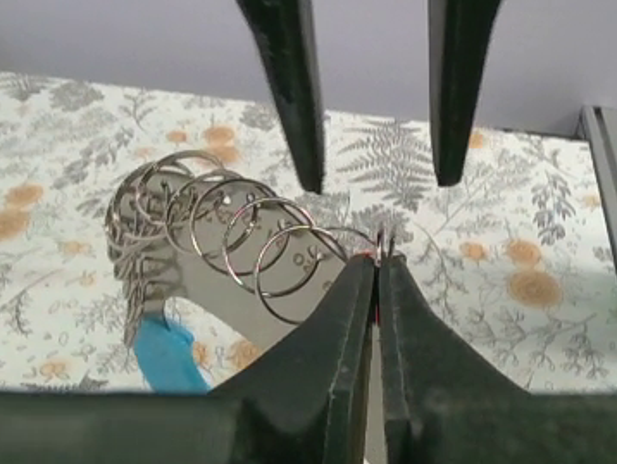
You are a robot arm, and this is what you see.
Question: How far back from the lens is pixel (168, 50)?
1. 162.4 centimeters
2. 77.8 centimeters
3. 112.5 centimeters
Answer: 2.

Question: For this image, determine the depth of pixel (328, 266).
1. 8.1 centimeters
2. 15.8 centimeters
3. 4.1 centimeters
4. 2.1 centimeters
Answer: 2.

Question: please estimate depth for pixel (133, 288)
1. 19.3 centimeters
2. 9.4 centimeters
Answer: 1.

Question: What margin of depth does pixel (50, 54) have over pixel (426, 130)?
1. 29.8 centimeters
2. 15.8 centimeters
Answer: 2.

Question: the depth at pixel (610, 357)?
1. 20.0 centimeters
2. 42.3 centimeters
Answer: 2.

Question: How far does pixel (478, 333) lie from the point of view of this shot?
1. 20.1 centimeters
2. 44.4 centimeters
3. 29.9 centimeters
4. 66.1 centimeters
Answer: 2.

